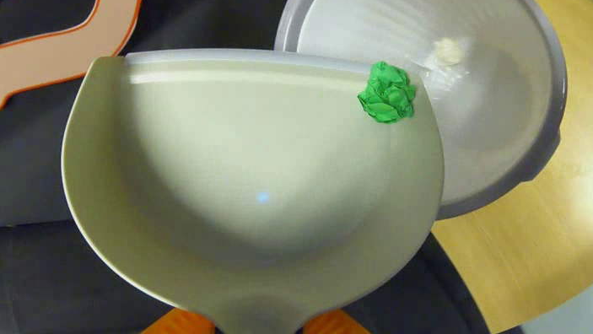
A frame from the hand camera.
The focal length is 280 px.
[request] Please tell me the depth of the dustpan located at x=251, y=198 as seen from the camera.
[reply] about 5.7 inches
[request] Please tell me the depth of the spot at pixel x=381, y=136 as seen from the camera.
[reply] about 6.2 inches
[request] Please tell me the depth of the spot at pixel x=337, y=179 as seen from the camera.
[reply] about 6.0 inches
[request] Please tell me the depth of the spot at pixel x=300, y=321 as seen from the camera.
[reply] about 3.8 inches
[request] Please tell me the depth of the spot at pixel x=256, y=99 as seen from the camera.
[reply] about 5.6 inches
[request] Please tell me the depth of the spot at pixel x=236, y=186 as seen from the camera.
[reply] about 5.7 inches
